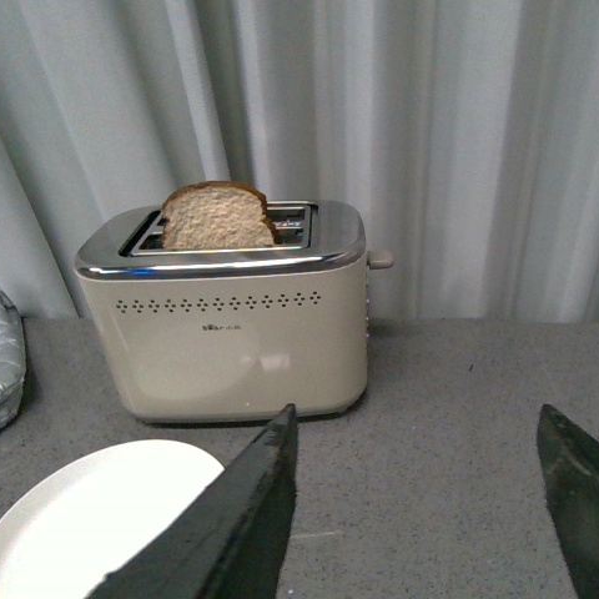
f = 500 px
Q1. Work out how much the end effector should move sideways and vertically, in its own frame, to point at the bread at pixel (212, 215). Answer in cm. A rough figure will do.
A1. Shift 15 cm left and 8 cm down.

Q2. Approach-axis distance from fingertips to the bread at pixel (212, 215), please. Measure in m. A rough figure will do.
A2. Something like 0.34 m.

